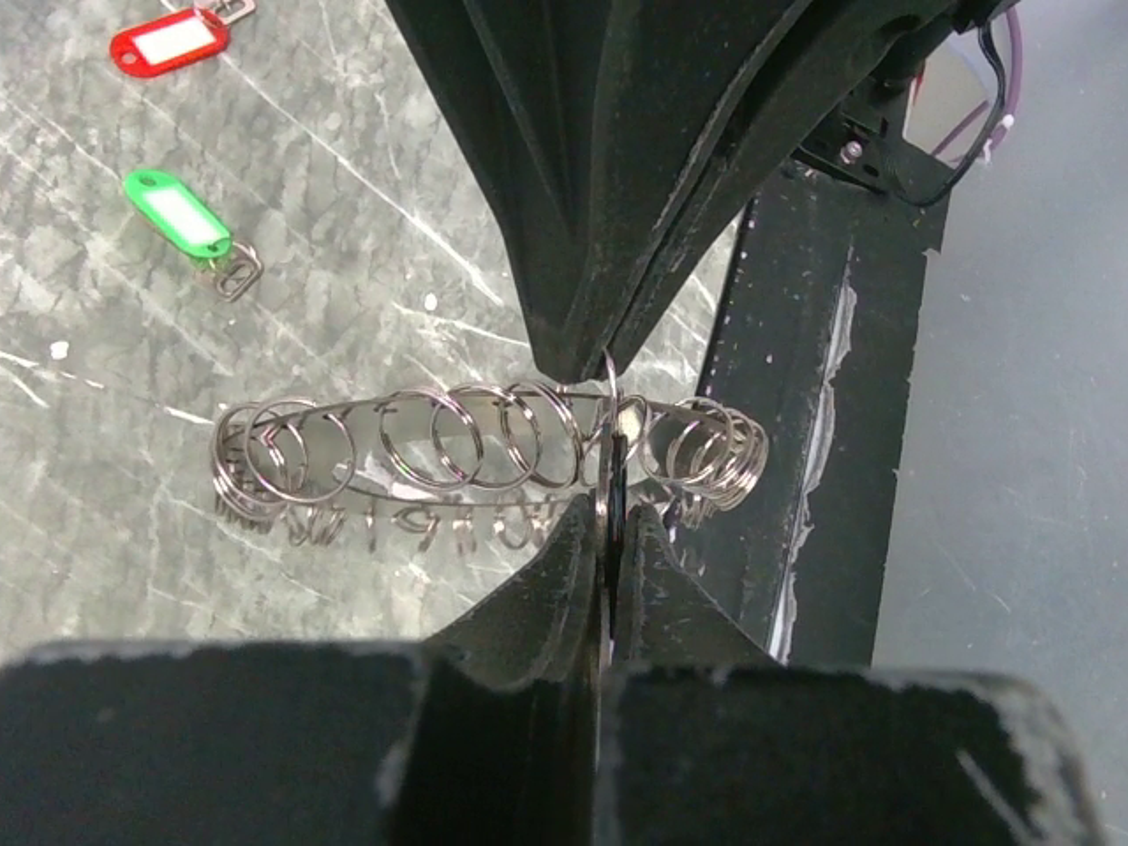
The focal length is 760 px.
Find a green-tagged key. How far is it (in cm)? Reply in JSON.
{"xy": [168, 203], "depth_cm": 31.3}
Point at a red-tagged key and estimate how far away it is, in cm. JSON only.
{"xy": [178, 39], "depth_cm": 33.6}
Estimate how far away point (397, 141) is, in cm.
36.4
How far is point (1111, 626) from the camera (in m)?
0.436
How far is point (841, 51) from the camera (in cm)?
8.7
